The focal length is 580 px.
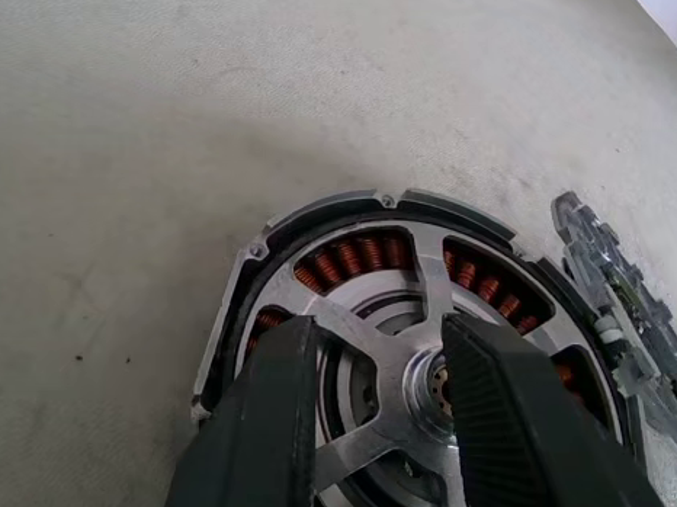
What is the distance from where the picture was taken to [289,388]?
0.080m

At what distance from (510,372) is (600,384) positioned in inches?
3.07

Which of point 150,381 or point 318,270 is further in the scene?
point 318,270

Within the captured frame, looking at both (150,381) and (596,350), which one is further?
(596,350)

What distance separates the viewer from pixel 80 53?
0.442 feet

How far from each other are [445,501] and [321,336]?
0.039 metres

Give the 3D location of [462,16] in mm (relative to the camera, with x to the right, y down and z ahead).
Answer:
(58, -112, 278)

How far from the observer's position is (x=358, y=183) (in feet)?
0.517

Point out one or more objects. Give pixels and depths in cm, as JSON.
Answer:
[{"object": "round silver-grey motor housing", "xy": [285, 246], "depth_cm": 12.5}, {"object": "small spoked rotor", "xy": [397, 419], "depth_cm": 10.7}]

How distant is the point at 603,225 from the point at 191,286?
128 mm

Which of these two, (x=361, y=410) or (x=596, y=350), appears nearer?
(x=361, y=410)

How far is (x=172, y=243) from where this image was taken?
0.388 ft

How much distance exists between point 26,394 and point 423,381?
0.071m

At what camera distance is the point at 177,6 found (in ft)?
0.540

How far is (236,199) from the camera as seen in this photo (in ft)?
0.433

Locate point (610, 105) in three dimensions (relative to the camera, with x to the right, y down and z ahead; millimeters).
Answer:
(152, -83, 329)

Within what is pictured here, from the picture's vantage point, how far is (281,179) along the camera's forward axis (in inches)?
5.66

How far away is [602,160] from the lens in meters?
0.275
